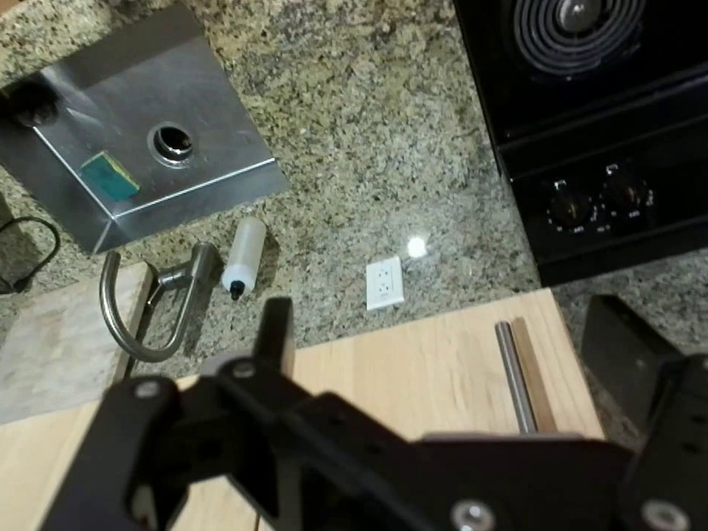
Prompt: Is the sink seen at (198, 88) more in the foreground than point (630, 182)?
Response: nope

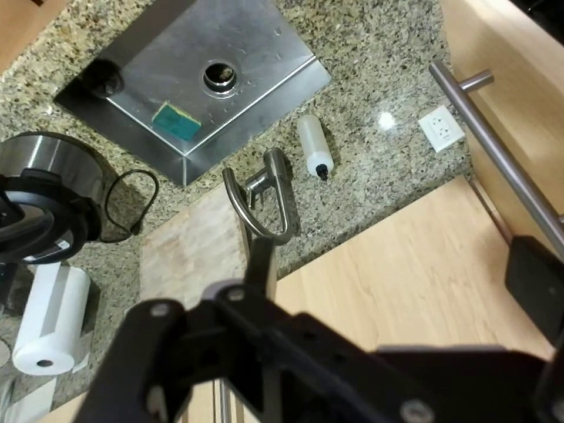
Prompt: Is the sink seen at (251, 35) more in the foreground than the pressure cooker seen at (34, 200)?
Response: nope

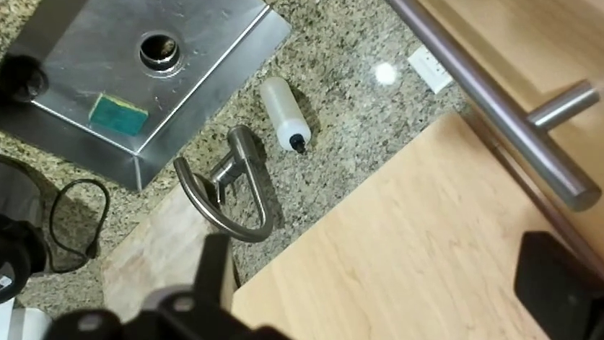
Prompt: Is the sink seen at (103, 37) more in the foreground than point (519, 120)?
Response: nope

